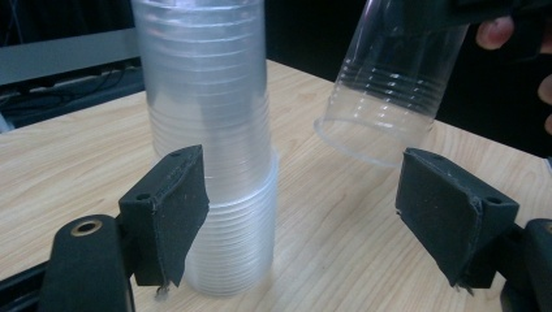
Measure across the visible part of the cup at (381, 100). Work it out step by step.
Actual span ≈ 6.3 cm
Edges: (360, 157), (408, 31)
Span in the image = √((408 − 360)² + (157 − 31)²) = 135 px
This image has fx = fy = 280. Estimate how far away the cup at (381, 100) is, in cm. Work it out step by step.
Depth = focal length × actual span ÷ span in the image = 280 × 6.3 ÷ 135 = 13.1 cm
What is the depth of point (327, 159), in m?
0.32
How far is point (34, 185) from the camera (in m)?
0.27
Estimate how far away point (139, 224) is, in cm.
6.1
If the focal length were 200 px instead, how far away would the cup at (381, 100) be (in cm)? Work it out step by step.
Depth = focal length × actual span ÷ span in the image = 200 × 6.3 ÷ 135 = 9.3 cm
